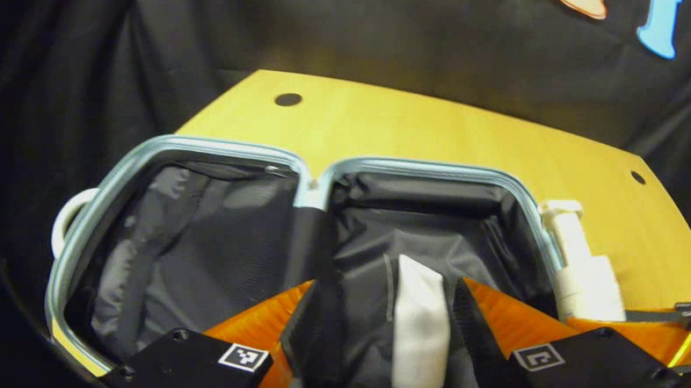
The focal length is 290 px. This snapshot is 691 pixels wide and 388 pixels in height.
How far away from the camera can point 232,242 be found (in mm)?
250

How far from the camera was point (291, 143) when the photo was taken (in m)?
0.42

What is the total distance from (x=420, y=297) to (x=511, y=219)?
14.9 centimetres

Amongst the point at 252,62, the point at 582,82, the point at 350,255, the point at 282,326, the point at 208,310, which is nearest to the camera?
the point at 282,326

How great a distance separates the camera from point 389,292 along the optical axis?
24.8cm

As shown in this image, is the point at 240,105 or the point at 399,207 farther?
the point at 240,105

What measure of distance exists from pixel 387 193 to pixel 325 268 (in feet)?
0.41

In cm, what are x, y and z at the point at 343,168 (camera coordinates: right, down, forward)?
(-0.3, -2.9, 28.9)

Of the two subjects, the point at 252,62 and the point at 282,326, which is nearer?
the point at 282,326

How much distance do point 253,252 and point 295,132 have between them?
262 millimetres

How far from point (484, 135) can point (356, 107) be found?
0.846 feet

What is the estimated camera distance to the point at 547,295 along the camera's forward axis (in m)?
0.19

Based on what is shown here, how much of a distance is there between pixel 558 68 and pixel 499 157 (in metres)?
0.30

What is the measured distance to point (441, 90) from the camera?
0.56 m

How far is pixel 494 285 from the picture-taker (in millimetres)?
253

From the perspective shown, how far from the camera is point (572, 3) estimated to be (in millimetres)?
291

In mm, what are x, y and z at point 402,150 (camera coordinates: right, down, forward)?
(88, -77, 428)

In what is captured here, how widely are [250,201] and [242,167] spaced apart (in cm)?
4.7

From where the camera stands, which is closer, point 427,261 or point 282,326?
point 282,326

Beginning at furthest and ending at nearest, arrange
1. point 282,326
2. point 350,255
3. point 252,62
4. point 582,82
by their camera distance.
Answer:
1. point 252,62
2. point 582,82
3. point 350,255
4. point 282,326

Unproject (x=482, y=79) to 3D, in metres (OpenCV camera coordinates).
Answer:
(0.288, -0.279, 0.505)

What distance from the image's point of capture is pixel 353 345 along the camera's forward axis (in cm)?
21.3

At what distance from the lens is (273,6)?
467mm
